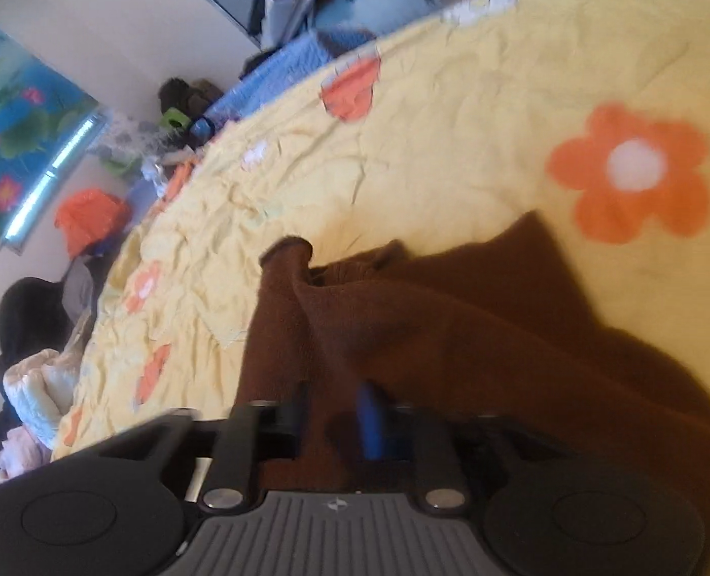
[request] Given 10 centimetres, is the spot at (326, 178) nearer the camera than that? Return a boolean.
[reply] false
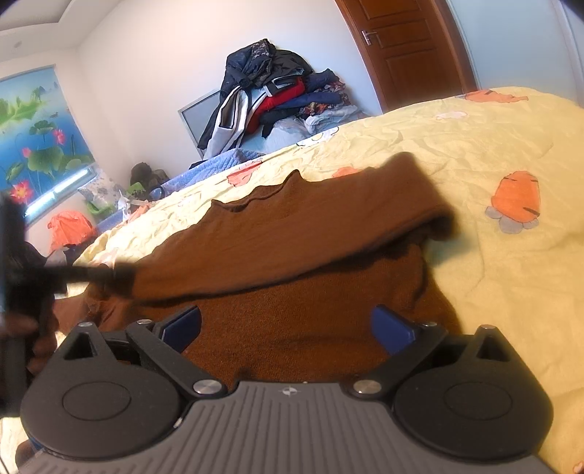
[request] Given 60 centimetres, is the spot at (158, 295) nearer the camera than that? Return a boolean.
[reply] true
